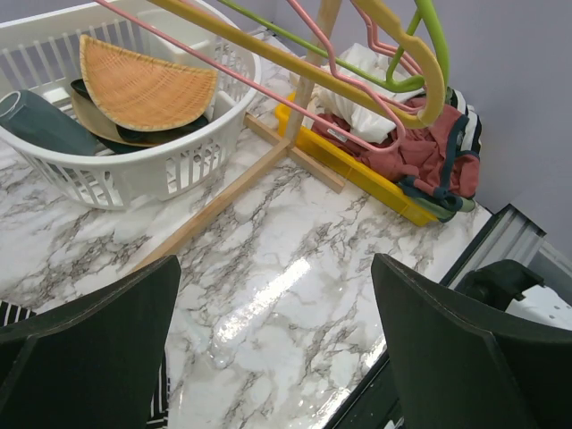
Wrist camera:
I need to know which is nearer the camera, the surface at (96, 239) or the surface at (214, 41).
the surface at (96, 239)
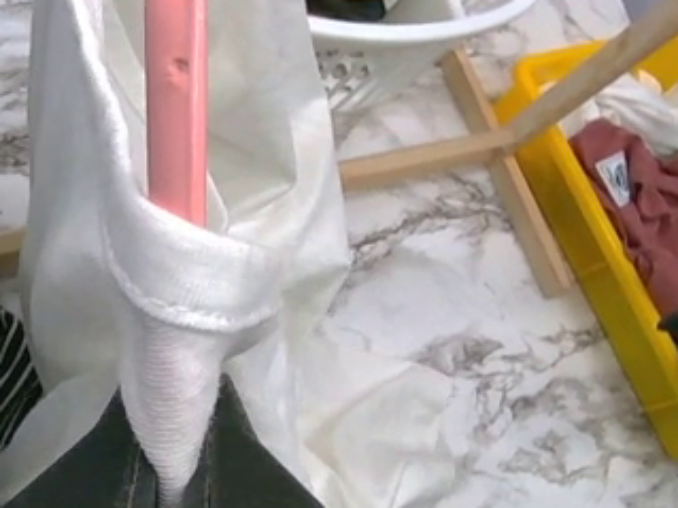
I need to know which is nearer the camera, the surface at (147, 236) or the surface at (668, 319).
the surface at (147, 236)
